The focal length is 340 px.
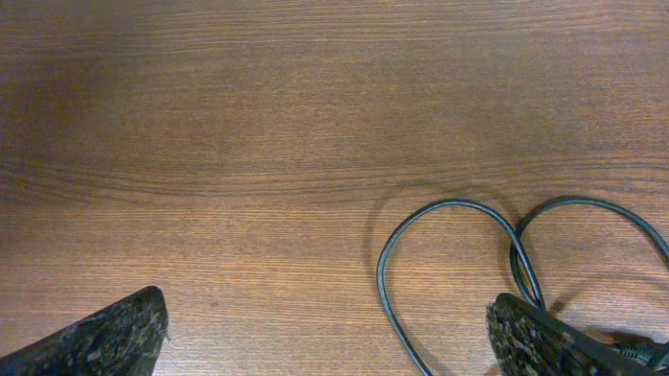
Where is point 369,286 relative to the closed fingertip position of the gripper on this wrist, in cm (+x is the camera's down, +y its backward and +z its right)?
(4.8, -18.9, 2.9)

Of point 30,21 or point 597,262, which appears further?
point 30,21

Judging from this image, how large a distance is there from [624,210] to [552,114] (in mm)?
100

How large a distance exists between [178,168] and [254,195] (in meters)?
0.084

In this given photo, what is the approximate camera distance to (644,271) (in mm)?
267

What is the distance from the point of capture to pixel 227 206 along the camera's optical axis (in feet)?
1.035

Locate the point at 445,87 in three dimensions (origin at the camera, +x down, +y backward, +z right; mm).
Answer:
(-98, -326, 106)

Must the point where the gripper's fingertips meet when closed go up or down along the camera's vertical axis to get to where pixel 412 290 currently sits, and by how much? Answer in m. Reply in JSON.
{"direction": "down", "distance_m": 0.051}

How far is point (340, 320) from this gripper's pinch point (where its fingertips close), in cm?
19.9

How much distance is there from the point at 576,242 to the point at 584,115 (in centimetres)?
11.8

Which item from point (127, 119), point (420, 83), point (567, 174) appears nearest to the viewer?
point (567, 174)

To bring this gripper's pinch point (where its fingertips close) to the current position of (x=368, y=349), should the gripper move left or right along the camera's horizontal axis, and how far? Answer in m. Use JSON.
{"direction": "right", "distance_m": 0.027}

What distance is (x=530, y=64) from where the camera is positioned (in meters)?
0.324

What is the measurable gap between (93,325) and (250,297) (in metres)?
0.234

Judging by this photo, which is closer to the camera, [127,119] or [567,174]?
[567,174]

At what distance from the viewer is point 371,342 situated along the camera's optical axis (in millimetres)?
273

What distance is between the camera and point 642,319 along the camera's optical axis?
25.8cm

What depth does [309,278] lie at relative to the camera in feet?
0.954

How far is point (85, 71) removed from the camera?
37.3cm

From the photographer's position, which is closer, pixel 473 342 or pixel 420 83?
pixel 473 342

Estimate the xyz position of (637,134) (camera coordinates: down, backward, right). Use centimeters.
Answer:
(-4.8, -29.6, 26.6)

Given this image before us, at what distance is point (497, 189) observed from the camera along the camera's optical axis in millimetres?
295

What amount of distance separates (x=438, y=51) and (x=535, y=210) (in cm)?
17.7

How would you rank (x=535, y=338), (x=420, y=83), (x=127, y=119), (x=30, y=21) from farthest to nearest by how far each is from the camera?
(x=30, y=21), (x=127, y=119), (x=420, y=83), (x=535, y=338)

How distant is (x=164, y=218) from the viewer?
318 millimetres

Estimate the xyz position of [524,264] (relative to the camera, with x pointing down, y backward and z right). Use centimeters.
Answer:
(6.1, -27.0, 15.1)

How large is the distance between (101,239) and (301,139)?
0.694 feet
